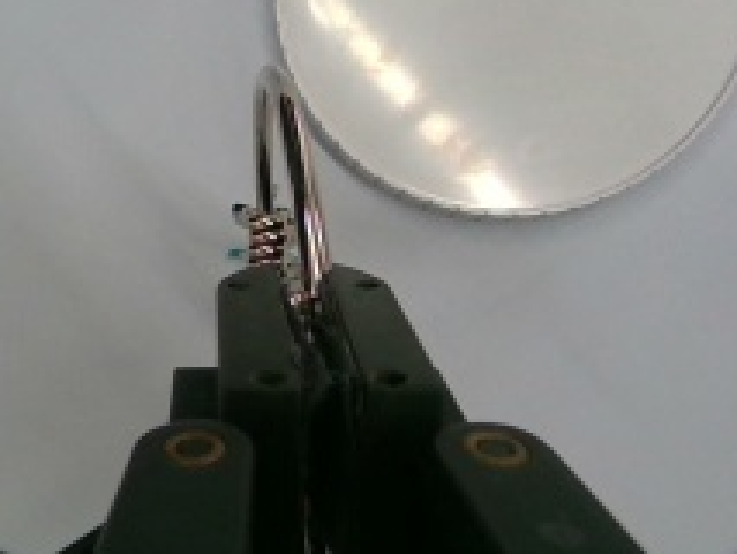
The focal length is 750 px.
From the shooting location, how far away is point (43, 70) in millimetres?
284

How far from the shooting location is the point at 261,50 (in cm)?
28.9

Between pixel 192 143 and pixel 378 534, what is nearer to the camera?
pixel 378 534

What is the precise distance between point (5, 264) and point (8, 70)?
7.9 centimetres

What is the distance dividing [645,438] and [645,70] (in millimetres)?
132

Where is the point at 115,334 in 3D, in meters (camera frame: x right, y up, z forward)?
(-0.100, -0.023, 0.287)

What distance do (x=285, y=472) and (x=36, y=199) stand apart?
24.4cm

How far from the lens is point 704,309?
298 millimetres

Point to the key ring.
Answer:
[288, 181]

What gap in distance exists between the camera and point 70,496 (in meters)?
0.286

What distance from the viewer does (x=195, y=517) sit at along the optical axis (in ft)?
0.199

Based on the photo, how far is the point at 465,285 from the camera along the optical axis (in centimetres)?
29.3

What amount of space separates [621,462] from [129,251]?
0.201 m

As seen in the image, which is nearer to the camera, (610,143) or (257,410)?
(257,410)

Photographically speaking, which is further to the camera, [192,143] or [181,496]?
[192,143]

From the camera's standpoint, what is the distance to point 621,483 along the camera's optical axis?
0.974 ft

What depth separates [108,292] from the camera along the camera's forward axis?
28.7cm

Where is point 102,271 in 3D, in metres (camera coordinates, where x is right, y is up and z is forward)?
(-0.106, 0.002, 0.286)
